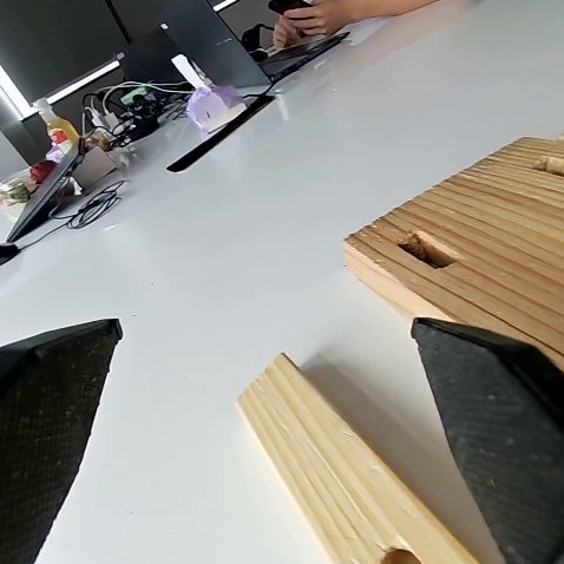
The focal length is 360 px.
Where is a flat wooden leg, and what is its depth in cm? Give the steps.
Pixel: (351, 469)
Edge pixels: (309, 524), (380, 458)
Size in the image = sqrt((380 - 309)**2 + (524 - 458)**2) = 97 px
Actual size ~ 3.3 cm
Distance = focal length * actual size / size in the image = 360 * 3.3 / 97 = 12.2 cm
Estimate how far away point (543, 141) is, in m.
0.209
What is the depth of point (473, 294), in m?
0.155
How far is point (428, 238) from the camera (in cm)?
19.2
